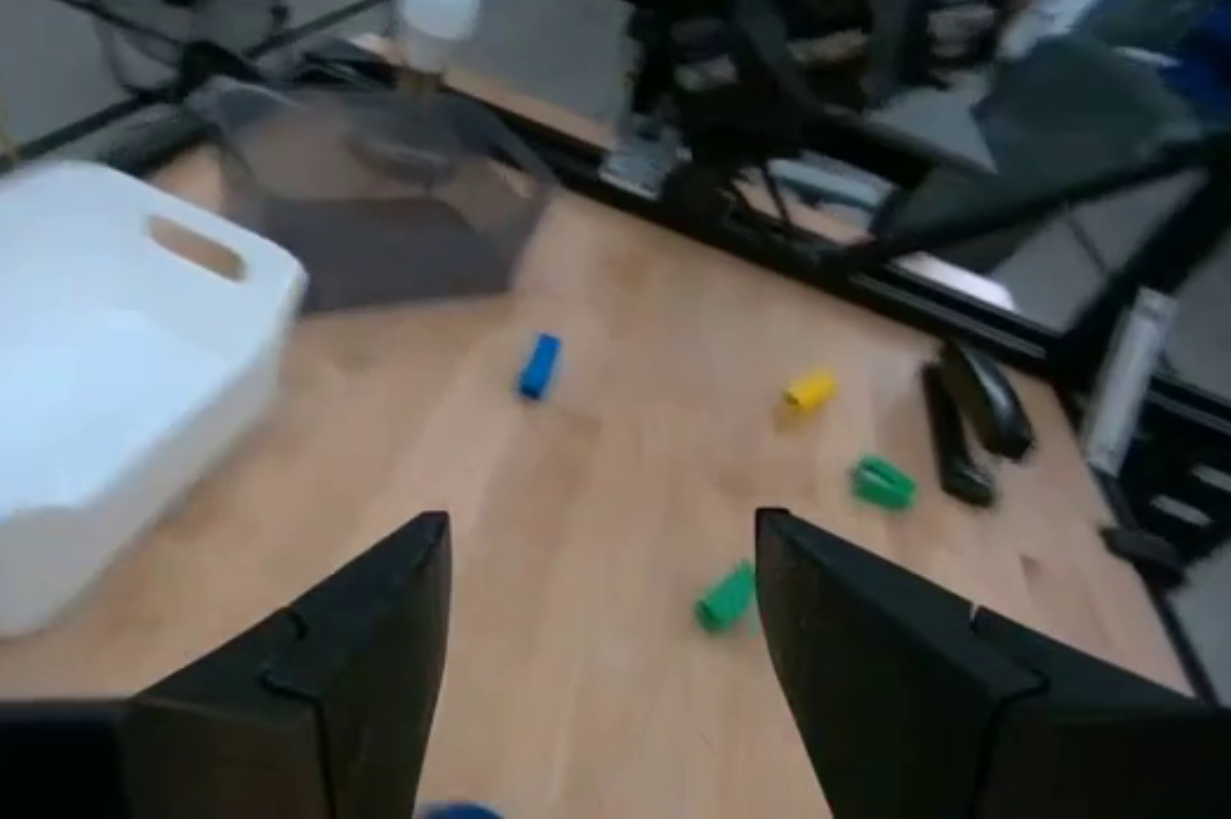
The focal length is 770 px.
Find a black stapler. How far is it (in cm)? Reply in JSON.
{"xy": [970, 394], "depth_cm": 53.5}
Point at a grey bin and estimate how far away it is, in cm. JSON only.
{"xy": [384, 180], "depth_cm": 59.8}
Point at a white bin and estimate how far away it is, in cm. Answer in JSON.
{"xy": [22, 368], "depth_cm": 36.6}
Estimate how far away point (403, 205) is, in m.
0.579
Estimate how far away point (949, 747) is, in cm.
6.4
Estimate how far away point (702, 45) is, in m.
0.455
